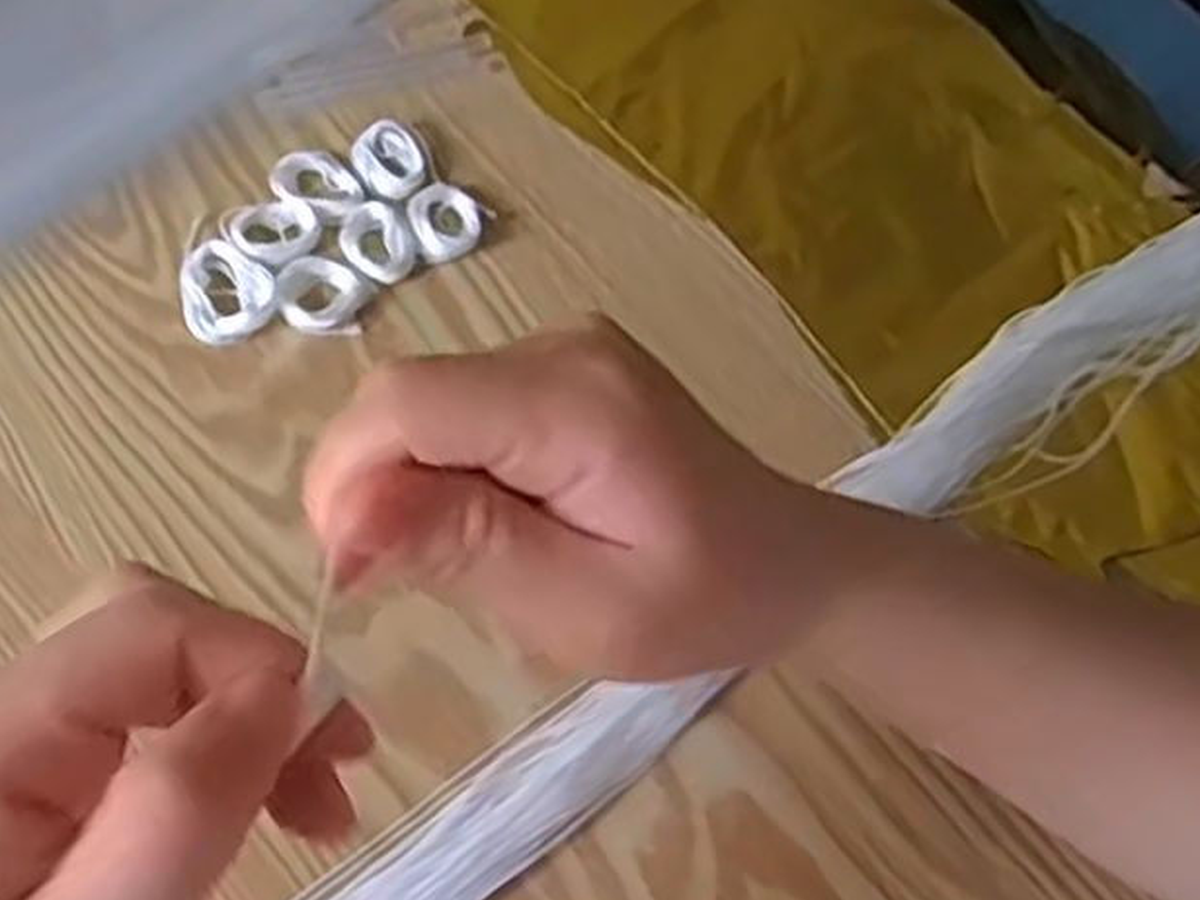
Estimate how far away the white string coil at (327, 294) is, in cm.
44.3
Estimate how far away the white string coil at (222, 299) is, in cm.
44.4
